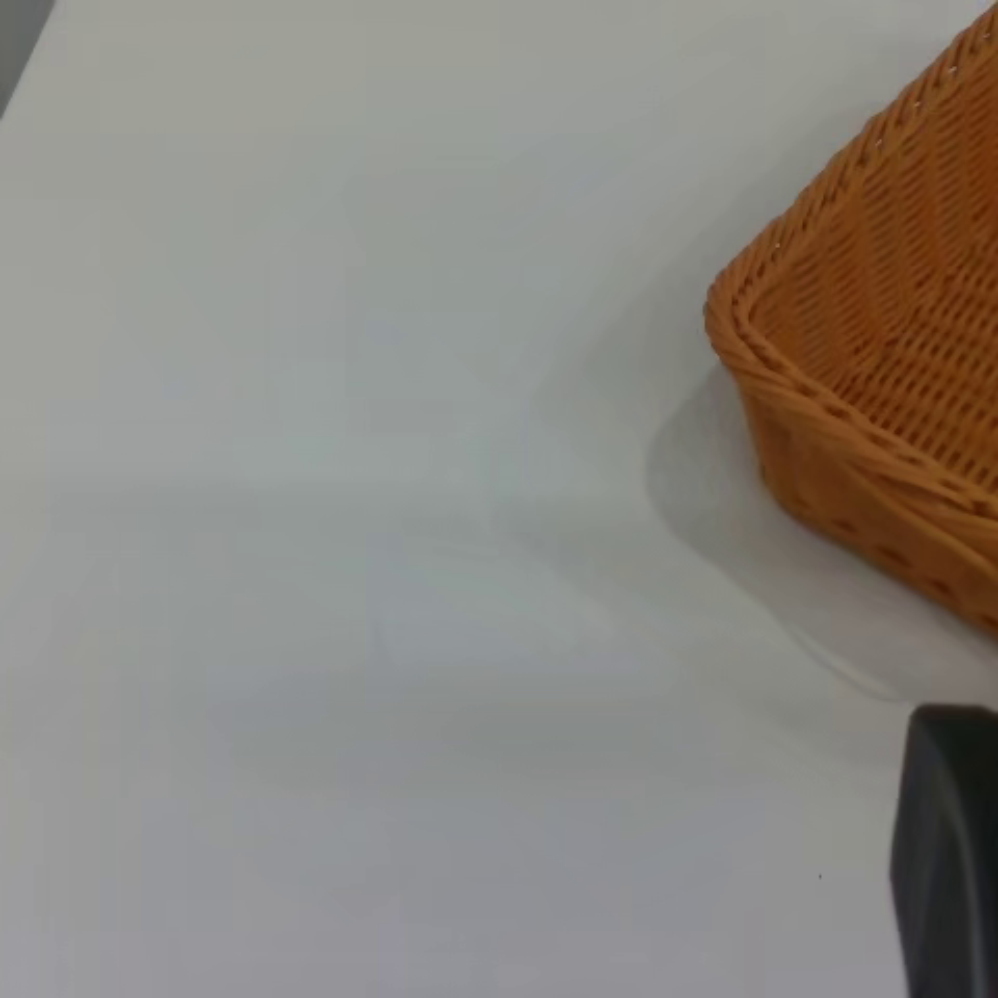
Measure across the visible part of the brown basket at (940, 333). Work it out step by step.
Actual size: about 20.8 cm
Edges: (935, 61), (935, 599)
Size in the image = 599 - 61 = 538 px
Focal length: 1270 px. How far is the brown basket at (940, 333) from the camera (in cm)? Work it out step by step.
Depth = focal length * actual size / size in the image = 1270 * 20.8 / 538 = 49.1 cm
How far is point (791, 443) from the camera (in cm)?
45.8
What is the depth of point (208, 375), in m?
0.545
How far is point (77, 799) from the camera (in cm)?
46.0
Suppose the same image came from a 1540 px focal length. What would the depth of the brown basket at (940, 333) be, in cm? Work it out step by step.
Depth = focal length * actual size / size in the image = 1540 * 20.8 / 538 = 59.5 cm
